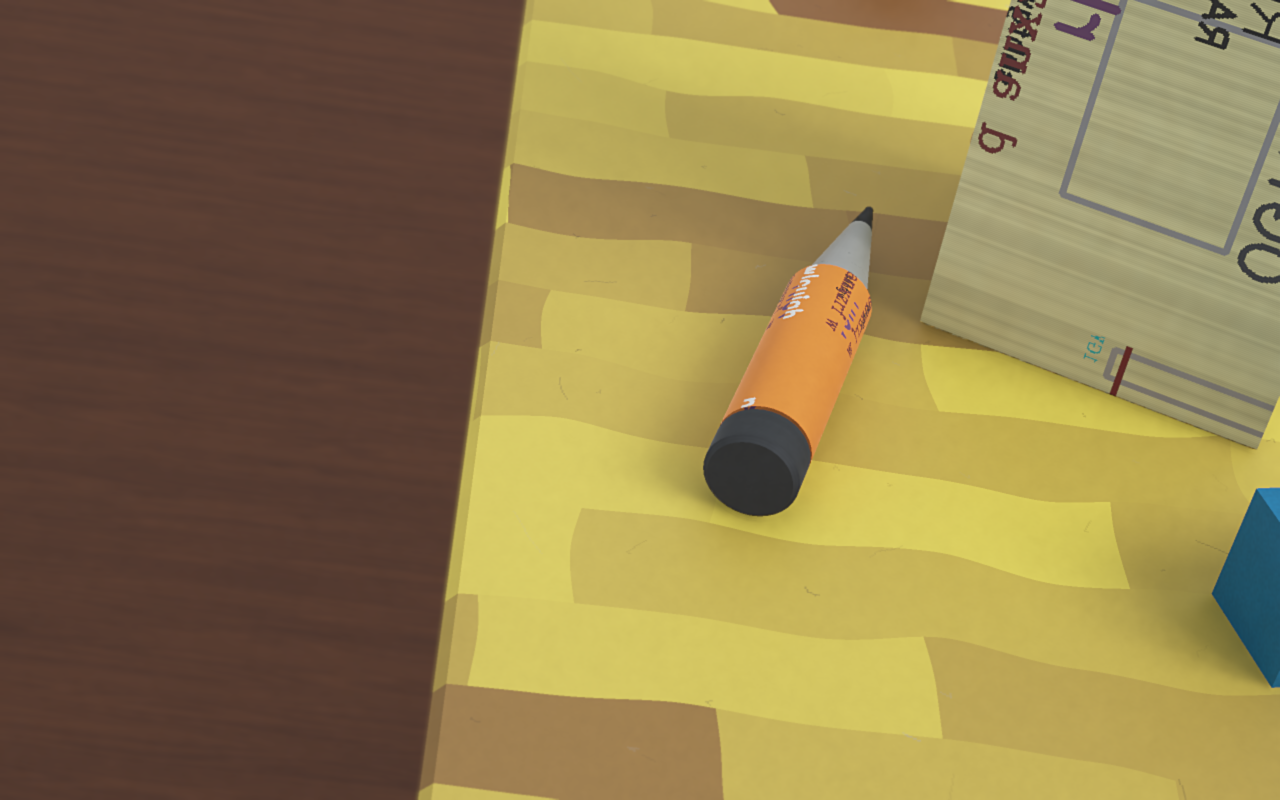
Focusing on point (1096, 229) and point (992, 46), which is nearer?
point (1096, 229)

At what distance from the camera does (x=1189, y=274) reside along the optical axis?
40.4 cm

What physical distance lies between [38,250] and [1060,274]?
1.64 m

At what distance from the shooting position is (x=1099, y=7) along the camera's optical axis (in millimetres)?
385

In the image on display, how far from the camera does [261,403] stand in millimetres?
1797

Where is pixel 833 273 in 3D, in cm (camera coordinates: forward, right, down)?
(41.3, 3.8, -2.5)

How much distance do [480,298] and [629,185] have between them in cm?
151.4

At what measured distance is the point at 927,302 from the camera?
432 mm

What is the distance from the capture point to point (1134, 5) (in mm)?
382

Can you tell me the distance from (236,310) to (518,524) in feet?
5.15

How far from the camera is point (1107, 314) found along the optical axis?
16.37 inches

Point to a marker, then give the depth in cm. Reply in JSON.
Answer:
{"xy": [793, 379], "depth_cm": 38.3}

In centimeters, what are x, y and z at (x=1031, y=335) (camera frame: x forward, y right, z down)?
(42.5, 7.8, -1.3)

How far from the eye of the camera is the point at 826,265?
41.5 cm

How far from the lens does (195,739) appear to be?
58.70 inches

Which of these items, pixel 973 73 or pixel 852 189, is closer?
pixel 852 189

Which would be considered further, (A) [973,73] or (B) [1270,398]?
(A) [973,73]

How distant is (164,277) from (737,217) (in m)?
1.53
